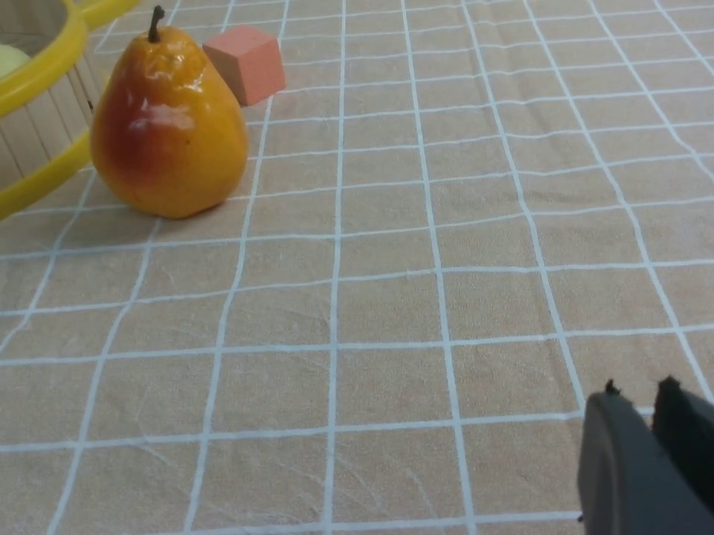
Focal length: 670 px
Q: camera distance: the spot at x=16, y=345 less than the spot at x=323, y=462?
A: No
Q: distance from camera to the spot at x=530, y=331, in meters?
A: 0.294 m
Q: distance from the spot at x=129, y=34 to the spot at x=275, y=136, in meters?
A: 0.223 m
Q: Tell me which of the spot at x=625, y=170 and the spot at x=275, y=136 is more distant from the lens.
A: The spot at x=275, y=136
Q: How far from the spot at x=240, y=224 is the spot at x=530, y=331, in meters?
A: 0.165 m
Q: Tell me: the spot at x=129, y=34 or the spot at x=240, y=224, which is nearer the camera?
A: The spot at x=240, y=224
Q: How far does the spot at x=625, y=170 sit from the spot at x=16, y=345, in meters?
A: 0.322 m
